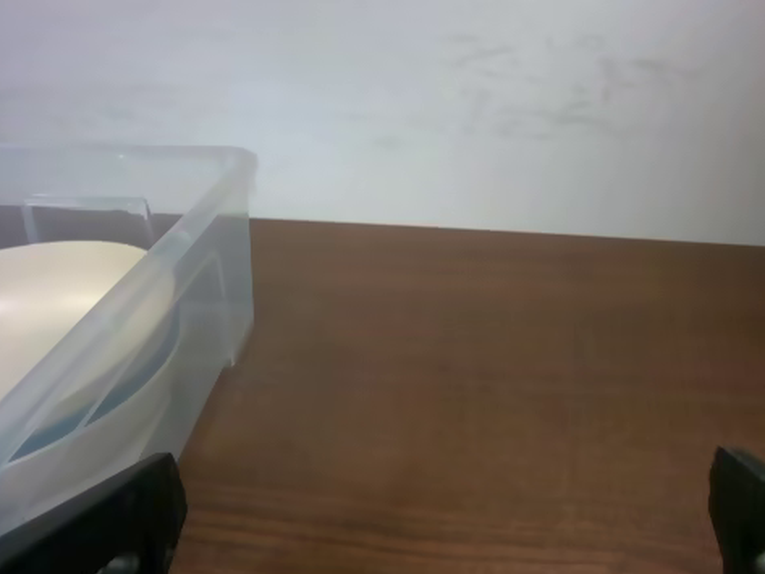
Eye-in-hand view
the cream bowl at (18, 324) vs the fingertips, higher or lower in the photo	higher
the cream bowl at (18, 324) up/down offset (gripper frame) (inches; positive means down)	4
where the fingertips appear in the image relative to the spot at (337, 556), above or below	above
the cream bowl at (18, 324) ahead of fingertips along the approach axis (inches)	9
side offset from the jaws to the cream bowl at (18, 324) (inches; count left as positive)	11
